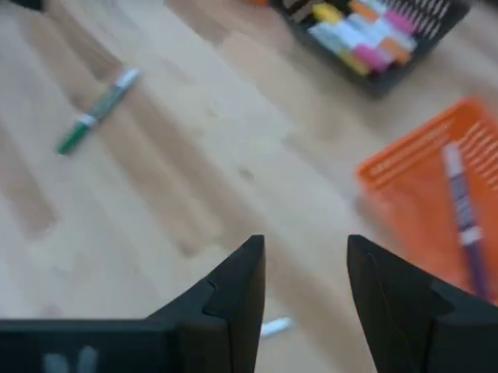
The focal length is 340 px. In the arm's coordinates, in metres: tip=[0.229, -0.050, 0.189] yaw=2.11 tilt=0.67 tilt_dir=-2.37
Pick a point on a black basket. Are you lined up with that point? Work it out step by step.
Black basket: at (437, 20)
Spot straight below the gripper: (325, 273)
Gap right in the picture: about 0.115 m
Gap up in the picture: about 0.232 m
Picture right, in the arm's axes = (cos(yaw), sin(yaw)) = (cos(2.11), sin(2.11)) = (-0.513, 0.858)
Picture up, in the arm's axes = (-sin(yaw), cos(yaw)) = (-0.858, -0.513)
Move = gap right * picture right + gap up * picture up = 0.115 * (-0.513, 0.858) + 0.232 * (-0.858, -0.513) = (-0.258, -0.020) m
Goal = tip + move = (0.229, -0.050) + (-0.258, -0.020) = (-0.029, -0.070) m
Length of the move = sqrt((-0.258)^2 + (-0.020)^2) = 0.259 m
Lined up (within 0.02 m)? 0.259 >= 0.02, so no
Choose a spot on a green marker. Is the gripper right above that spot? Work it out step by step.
Green marker: at (103, 107)
Spot straight below the gripper: (325, 273)
Gap right in the picture: about -0.260 m
Gap up in the picture: about 0.196 m
Picture right, in the arm's axes = (cos(yaw), sin(yaw)) = (cos(2.11), sin(2.11)) = (-0.513, 0.858)
Picture up, in the arm's axes = (-sin(yaw), cos(yaw)) = (-0.858, -0.513)
Move = gap right * picture right + gap up * picture up = -0.260 * (-0.513, 0.858) + 0.196 * (-0.858, -0.513) = (-0.035, -0.324) m
Goal = tip + move = (0.229, -0.050) + (-0.035, -0.324) = (0.194, -0.374) m
Length of the move = sqrt((-0.035)^2 + (-0.324)^2) = 0.326 m
Lined up (within 0.02 m)? 0.326 >= 0.02, so no
